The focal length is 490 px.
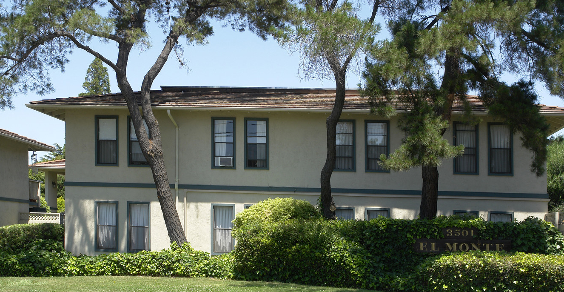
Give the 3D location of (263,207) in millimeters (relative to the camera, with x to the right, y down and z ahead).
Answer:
(-544, 1811, 14376)

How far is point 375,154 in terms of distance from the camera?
16.5 metres

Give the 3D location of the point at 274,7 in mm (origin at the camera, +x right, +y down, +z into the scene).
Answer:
(-241, -4520, 15902)

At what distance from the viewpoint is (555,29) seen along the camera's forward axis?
40.1ft

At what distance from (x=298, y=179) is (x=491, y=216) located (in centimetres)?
657

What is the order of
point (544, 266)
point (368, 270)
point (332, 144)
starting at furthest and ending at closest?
point (332, 144) → point (368, 270) → point (544, 266)

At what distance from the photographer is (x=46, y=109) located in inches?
649

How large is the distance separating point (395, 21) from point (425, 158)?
4.47m

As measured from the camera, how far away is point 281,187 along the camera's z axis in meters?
16.3

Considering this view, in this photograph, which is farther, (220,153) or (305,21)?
(220,153)

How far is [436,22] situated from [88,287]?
11.4m

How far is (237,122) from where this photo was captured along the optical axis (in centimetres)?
1660

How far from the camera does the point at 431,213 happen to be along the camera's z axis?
14.2 m

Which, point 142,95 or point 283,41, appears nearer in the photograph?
point 283,41

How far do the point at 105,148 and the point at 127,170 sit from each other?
3.55ft

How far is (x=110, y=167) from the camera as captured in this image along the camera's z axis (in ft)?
53.9

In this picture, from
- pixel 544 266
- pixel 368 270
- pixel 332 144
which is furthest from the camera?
pixel 332 144

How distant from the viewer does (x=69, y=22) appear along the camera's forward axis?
13.9 m

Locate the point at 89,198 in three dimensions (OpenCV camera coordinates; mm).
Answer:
(-6408, 1764, 16315)

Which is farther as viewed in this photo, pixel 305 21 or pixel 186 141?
pixel 186 141

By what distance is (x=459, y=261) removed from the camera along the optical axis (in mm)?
10715

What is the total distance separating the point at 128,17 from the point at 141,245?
740 cm

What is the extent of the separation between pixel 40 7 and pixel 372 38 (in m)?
9.30
